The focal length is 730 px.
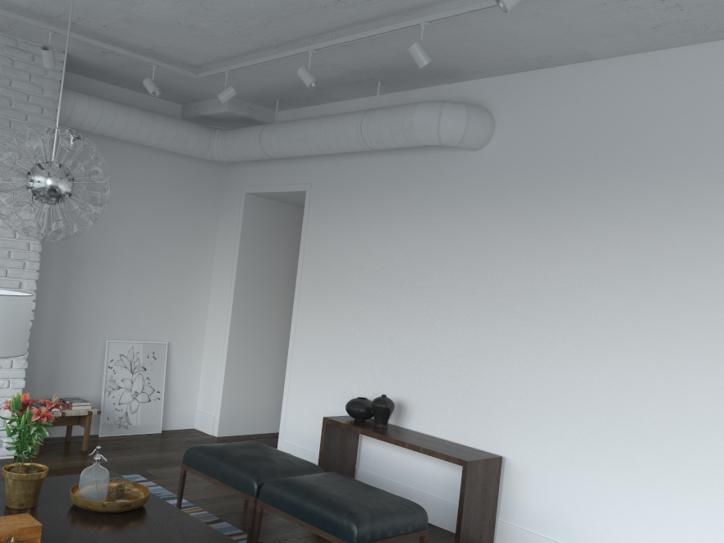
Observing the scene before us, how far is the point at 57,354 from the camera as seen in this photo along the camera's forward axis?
6.42 m

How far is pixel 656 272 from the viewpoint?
426 cm

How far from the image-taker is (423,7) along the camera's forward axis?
13.5 ft

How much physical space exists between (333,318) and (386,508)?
2.42 meters

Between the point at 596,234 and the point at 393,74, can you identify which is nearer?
the point at 596,234

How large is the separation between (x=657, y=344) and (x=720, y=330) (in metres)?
0.35

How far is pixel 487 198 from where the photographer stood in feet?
16.9

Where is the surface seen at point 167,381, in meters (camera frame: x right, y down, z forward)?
(-1.93, 1.09, 7.21)

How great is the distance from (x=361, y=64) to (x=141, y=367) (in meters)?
3.63

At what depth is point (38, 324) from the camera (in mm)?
6286

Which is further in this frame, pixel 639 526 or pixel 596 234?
pixel 596 234

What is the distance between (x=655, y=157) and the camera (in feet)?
14.2

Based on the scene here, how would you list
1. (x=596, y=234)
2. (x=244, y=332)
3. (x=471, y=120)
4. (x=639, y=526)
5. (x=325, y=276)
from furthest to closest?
(x=244, y=332)
(x=325, y=276)
(x=471, y=120)
(x=596, y=234)
(x=639, y=526)

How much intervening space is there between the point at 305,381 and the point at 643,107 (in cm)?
350

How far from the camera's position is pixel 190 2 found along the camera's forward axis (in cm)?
440

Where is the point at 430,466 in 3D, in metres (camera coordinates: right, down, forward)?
(0.50, 1.41, 5.28)

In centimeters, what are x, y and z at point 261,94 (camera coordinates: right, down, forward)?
(-89, -156, 642)

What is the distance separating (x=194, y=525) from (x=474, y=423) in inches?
88.3

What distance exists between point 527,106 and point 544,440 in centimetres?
223

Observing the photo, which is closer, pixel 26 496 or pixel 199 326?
pixel 26 496

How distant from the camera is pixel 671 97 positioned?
4294mm

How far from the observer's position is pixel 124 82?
256 inches

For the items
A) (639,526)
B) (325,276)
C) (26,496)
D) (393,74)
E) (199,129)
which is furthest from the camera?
(199,129)
